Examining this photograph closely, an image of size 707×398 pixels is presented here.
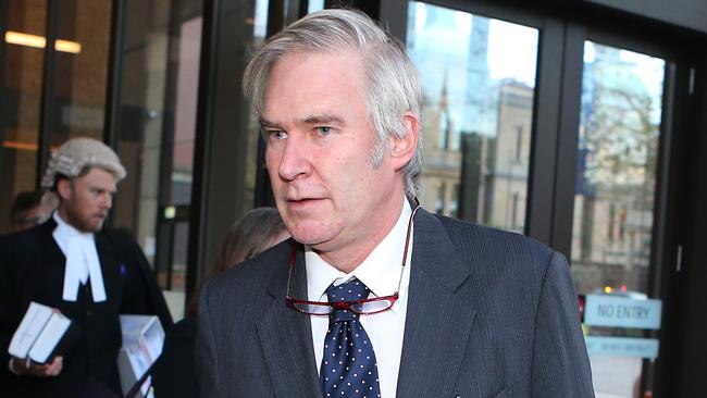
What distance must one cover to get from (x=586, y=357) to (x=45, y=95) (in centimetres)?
1007

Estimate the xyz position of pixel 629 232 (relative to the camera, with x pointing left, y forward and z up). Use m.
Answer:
(-1.56, 5.21, -0.19)

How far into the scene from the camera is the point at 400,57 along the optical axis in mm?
1766

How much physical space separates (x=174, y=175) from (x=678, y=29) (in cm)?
581

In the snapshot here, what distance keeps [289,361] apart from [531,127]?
273 centimetres

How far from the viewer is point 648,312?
4.82 metres

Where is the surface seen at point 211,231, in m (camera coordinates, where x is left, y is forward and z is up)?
(0.98, 6.40, -0.22)

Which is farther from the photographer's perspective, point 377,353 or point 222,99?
point 222,99

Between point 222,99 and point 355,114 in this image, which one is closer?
point 355,114

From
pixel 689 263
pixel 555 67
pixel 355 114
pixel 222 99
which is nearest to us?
pixel 355 114

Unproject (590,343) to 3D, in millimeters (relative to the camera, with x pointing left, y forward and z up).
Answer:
(-1188, 4641, -724)

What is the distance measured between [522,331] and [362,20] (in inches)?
25.6

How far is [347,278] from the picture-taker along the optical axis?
5.64 ft

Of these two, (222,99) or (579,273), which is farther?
(222,99)

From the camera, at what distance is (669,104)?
193 inches

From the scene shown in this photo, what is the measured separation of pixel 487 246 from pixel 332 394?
1.32ft

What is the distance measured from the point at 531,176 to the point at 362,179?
2594 millimetres

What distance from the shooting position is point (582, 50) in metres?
4.10

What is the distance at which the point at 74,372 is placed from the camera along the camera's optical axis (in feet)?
12.6

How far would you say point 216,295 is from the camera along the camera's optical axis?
1.83 meters

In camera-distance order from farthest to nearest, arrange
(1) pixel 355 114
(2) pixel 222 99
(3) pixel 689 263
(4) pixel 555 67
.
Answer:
(2) pixel 222 99
(3) pixel 689 263
(4) pixel 555 67
(1) pixel 355 114

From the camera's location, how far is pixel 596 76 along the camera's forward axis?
4.84m

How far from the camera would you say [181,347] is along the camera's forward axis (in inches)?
103
